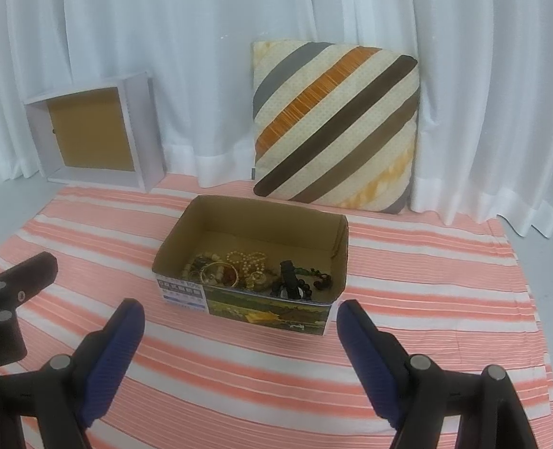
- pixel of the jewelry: (245, 270)
